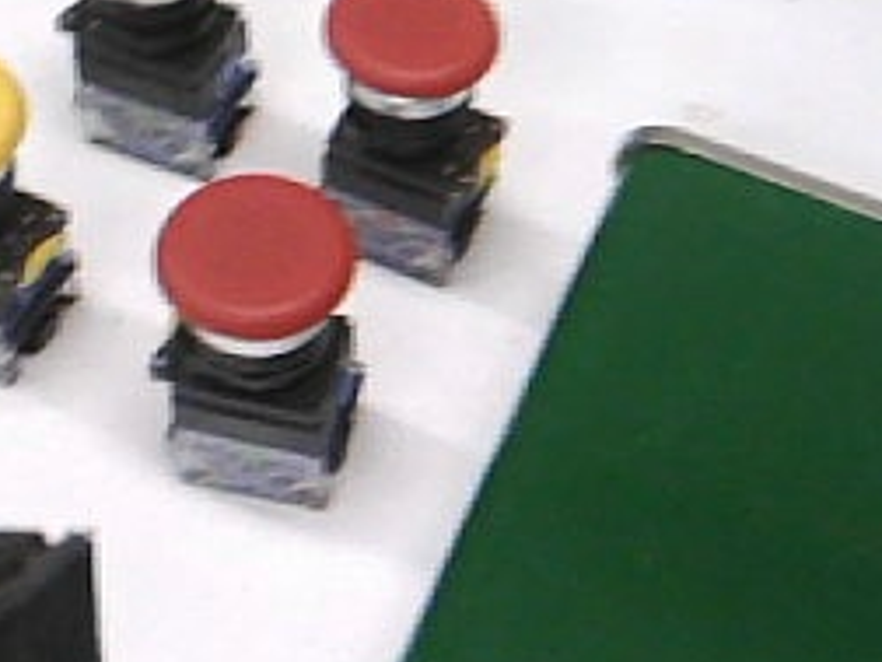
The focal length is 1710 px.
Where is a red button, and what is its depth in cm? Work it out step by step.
Pixel: (260, 250)
Edge pixels: (155, 257), (355, 257)
Size in the image = 355 - 155 = 200 px
Actual size ≈ 3.7 cm
Depth = focal length · actual size / size in the image = 1710 · 3.7 / 200 = 31.6 cm
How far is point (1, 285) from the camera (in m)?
0.36
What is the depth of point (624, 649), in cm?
29.8
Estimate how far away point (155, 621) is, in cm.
35.9
